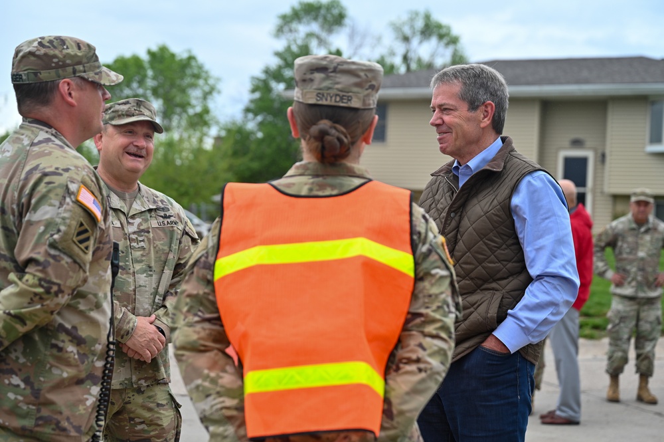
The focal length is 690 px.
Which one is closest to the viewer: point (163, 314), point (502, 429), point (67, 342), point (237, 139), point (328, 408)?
point (328, 408)

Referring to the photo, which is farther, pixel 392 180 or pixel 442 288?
pixel 392 180

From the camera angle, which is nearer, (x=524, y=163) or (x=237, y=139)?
(x=524, y=163)

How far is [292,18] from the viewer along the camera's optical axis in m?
45.5

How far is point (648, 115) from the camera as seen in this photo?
21.2m

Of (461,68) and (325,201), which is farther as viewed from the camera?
(461,68)

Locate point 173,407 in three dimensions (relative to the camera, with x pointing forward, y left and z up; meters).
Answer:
(3.74, 0.85, -1.01)

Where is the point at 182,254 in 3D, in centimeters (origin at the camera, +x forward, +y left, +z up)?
(392, 84, -19)

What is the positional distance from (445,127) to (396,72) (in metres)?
45.0

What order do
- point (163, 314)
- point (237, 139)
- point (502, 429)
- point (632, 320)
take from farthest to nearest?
point (237, 139) > point (632, 320) > point (163, 314) > point (502, 429)

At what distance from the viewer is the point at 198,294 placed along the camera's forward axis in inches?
84.8

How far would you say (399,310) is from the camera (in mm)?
2076

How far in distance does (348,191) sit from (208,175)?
104 feet

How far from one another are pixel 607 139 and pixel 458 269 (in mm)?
20154

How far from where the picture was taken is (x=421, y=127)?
2311cm

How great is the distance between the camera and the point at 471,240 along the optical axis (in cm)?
321

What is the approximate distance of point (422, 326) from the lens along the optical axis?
209 cm

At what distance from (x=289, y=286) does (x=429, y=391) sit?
1.70 feet

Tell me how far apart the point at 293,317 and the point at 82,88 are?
1.42 metres

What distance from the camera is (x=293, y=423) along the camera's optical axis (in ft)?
6.36

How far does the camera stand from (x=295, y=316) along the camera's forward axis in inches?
78.5

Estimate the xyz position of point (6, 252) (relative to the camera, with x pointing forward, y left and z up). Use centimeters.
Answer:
(250, 117, -11)

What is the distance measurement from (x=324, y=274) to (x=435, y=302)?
357 millimetres
